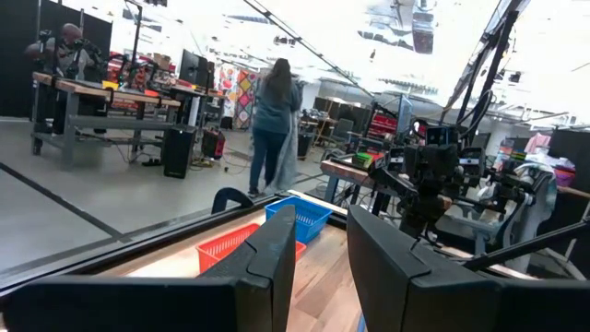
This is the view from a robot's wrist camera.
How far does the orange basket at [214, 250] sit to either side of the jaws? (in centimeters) 13.7 centimeters left
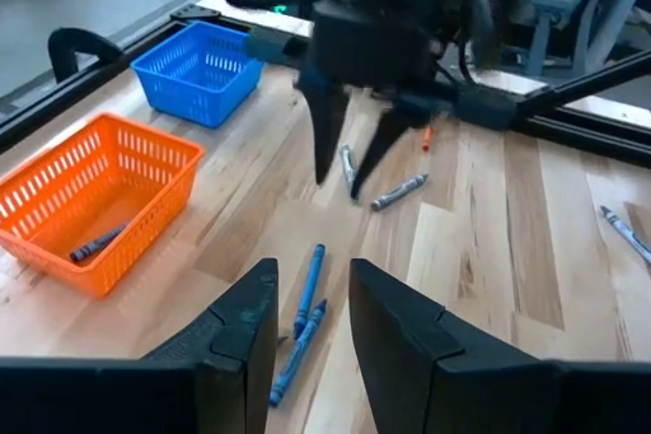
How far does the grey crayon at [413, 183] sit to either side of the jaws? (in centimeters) 13.1 centimeters right
